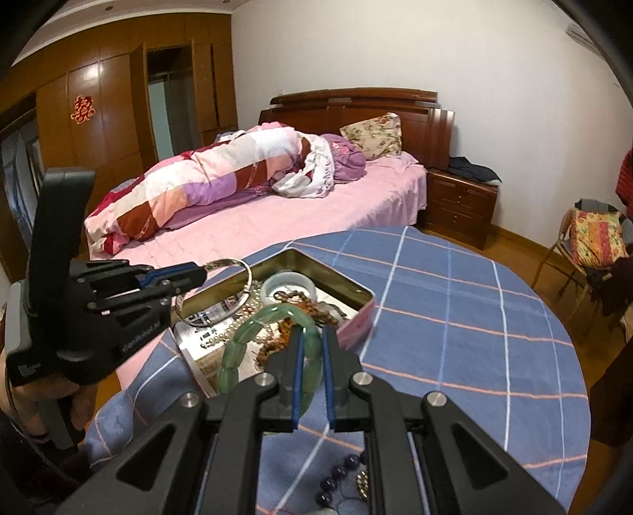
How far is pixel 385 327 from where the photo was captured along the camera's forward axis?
0.899 ft

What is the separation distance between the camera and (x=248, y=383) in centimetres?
7.2

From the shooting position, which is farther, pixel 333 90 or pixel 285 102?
pixel 285 102

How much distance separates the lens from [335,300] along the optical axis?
0.306 metres

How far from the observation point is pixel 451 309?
281 millimetres

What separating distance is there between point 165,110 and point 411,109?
3.223m

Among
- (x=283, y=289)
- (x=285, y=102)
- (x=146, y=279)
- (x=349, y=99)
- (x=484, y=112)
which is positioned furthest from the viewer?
(x=285, y=102)

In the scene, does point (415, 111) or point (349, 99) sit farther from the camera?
point (349, 99)

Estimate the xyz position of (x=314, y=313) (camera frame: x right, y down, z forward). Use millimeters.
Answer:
(7, 46, 258)

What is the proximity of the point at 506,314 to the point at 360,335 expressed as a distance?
223 millimetres

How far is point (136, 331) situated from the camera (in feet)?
0.350

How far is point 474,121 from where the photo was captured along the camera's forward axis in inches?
49.75

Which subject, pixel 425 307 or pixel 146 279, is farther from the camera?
pixel 425 307

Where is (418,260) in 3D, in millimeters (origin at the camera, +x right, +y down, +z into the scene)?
(178, -16, 363)

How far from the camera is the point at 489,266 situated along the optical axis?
334 mm

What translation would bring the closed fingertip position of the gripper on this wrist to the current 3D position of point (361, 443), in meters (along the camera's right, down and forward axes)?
(0.045, 0.113, 0.039)

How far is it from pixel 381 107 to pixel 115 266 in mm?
2024

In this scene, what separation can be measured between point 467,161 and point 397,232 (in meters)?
1.676

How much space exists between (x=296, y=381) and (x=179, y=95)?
3532 mm

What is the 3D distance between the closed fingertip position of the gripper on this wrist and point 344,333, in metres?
0.104

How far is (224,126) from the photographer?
263.4 centimetres

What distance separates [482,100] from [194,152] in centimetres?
198.3

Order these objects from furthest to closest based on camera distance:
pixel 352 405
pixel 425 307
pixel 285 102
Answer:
pixel 285 102 → pixel 425 307 → pixel 352 405

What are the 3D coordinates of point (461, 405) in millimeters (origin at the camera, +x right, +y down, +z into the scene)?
(152, 134, 178)

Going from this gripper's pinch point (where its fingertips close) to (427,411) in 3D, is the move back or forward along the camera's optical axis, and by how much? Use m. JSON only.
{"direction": "back", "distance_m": 0.073}

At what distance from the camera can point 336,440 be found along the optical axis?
0.173 m

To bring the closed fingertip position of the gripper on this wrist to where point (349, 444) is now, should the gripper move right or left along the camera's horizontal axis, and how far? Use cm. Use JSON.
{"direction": "right", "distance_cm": 3.4}
